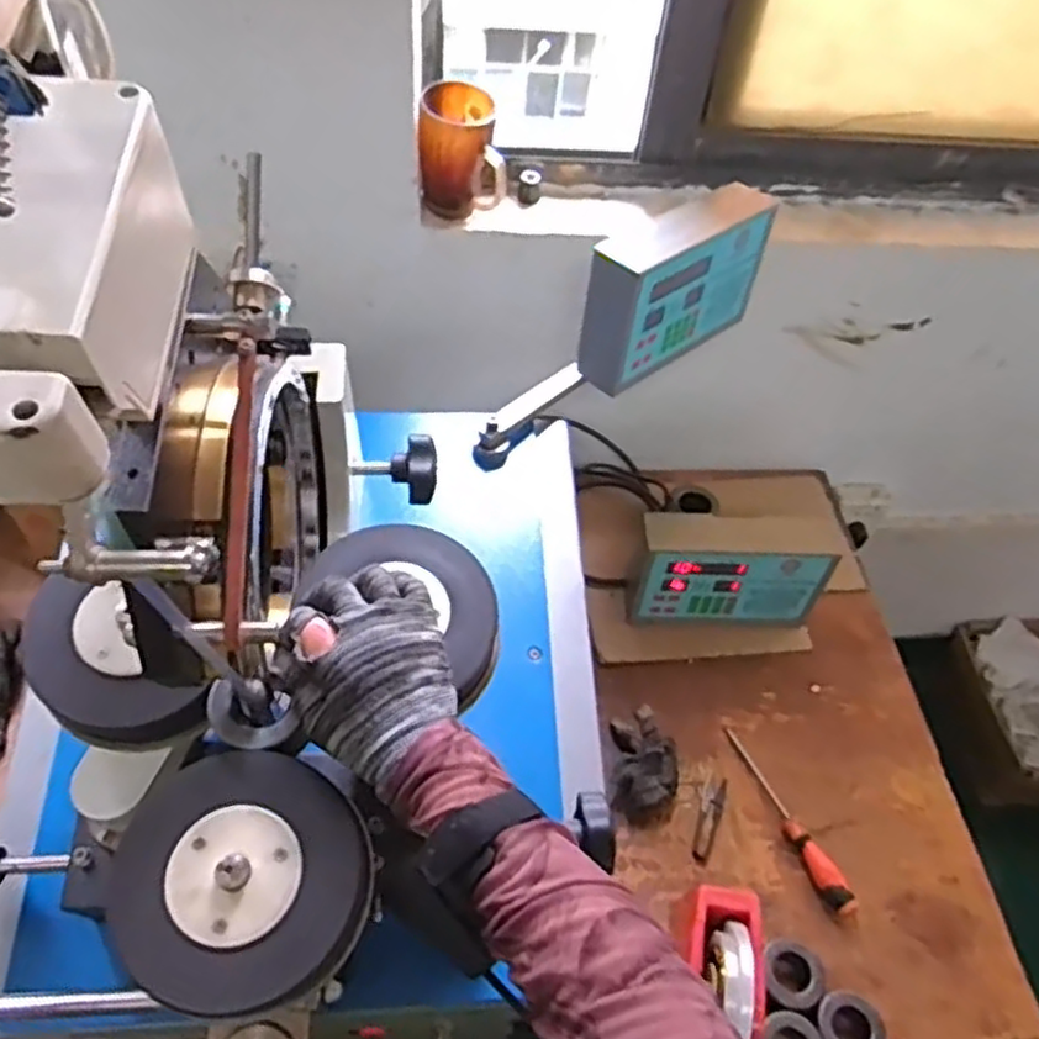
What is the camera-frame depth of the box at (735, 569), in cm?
102.1
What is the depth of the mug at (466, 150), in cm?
90.2
